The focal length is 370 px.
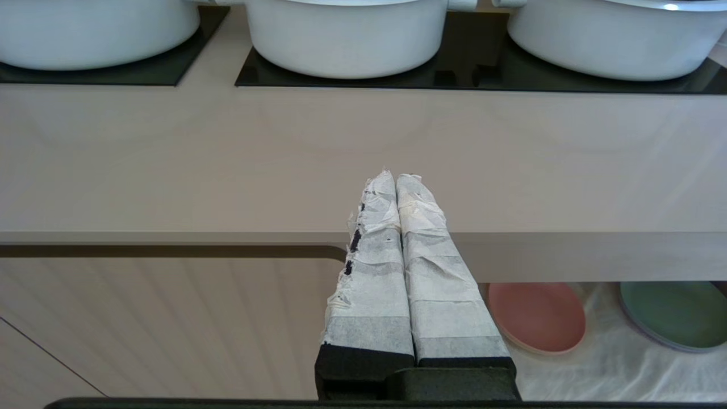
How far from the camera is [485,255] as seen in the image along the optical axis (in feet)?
1.19

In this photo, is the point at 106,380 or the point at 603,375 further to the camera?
the point at 603,375

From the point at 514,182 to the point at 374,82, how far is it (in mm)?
261

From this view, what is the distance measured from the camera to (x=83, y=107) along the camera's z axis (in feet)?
1.54

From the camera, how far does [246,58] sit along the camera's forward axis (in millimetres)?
580

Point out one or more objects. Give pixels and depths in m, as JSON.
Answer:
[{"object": "green plate", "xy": [673, 314], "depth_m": 0.738}, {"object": "pink plate", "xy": [537, 316], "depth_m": 0.742}]

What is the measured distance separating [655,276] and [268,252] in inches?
16.77

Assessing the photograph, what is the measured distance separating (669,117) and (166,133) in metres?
0.66

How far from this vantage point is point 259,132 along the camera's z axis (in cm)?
44.1

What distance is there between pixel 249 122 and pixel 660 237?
0.46 metres

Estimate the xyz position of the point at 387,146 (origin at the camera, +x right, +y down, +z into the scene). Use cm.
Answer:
(2.6, -7.4, 42.9)

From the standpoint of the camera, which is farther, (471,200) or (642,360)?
(642,360)

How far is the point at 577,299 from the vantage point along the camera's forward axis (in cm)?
75.4

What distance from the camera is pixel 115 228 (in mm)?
331

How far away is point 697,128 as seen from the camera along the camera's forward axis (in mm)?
482

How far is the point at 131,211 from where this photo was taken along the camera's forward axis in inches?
13.64

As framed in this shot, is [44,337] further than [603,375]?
No

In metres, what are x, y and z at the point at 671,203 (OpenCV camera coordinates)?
(0.318, -0.007, 0.378)
